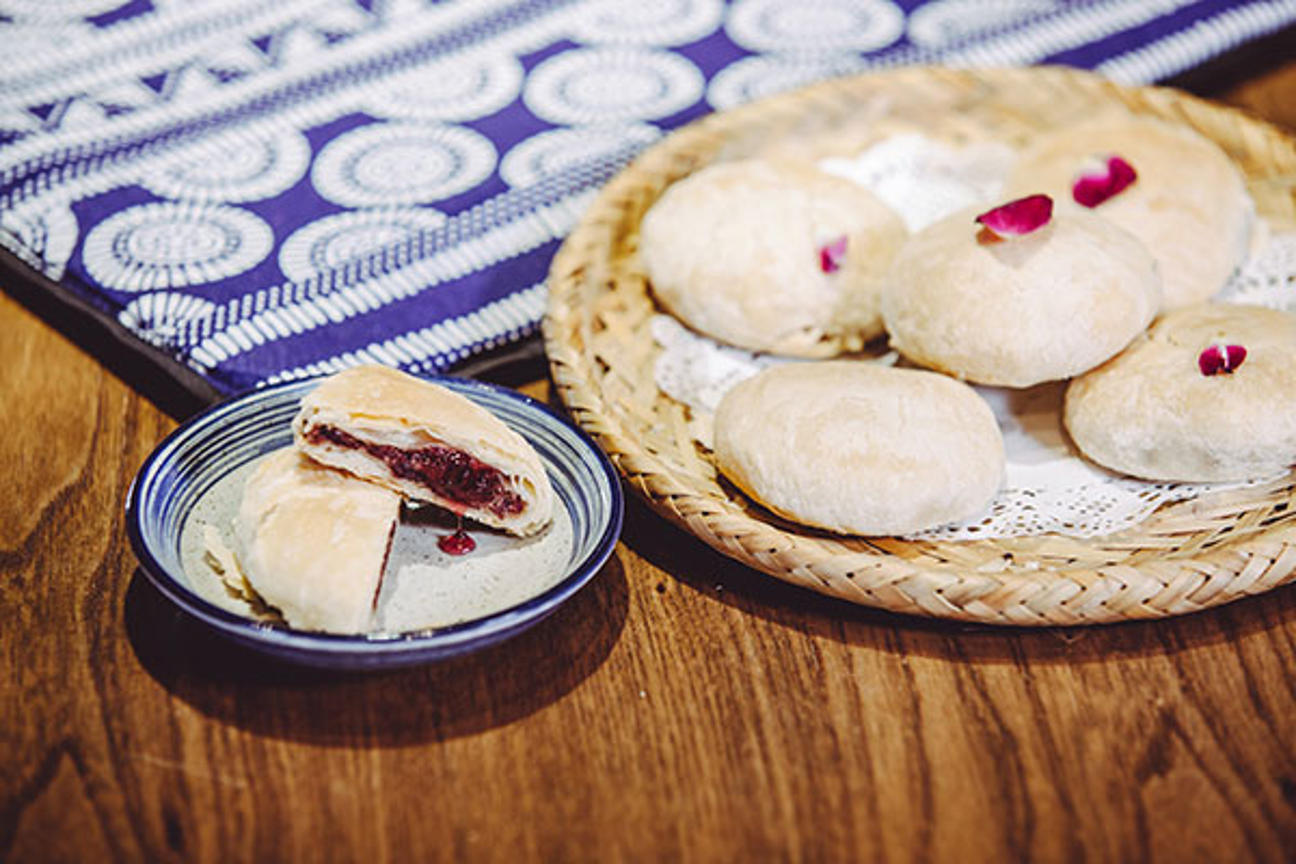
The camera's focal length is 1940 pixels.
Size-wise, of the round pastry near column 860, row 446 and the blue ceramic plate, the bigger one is the blue ceramic plate.
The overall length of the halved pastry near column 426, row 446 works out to 2.7 inches.
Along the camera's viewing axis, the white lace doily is 22.5 inches out.
